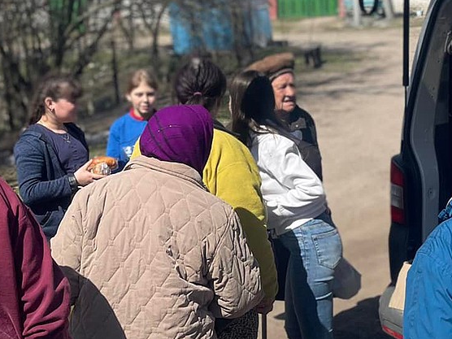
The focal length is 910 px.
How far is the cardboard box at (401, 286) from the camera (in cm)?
408.6
